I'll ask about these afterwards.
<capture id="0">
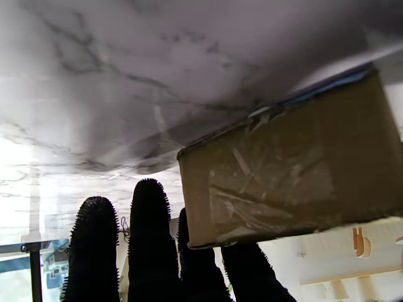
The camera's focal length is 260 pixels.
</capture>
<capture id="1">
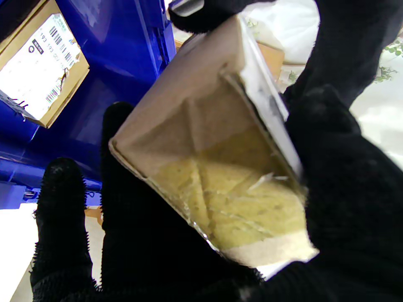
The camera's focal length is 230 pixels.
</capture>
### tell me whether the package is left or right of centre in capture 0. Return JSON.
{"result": "right"}

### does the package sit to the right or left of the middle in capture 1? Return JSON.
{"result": "left"}

